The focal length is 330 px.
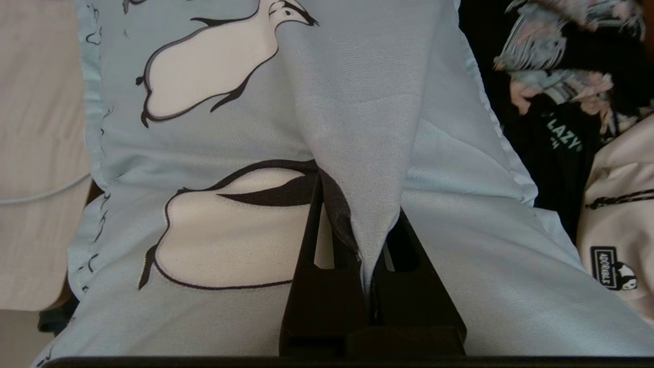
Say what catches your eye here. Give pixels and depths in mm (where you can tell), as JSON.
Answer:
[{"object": "small panda label", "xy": [604, 269], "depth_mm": 361}, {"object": "light blue fabric penguin pillow", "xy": [245, 154]}]

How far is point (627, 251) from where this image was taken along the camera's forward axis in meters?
0.35

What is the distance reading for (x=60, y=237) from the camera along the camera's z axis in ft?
1.03

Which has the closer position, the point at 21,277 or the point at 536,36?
the point at 21,277

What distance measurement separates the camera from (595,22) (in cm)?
36.6

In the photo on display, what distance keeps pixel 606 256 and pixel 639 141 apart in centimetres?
13.5

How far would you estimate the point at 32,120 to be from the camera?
0.33 meters

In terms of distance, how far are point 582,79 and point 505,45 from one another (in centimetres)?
10.0

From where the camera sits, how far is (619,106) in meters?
0.38

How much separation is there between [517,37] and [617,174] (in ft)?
0.62

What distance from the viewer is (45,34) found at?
352mm

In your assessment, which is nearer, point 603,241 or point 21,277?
point 21,277

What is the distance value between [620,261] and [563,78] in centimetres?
21.2

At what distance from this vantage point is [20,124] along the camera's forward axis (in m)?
0.33

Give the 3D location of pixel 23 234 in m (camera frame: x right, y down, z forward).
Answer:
(-0.283, 0.047, 0.307)

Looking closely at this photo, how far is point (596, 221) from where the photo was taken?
1.199ft

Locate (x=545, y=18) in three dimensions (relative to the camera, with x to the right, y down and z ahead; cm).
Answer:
(24.6, -18.5, 36.7)
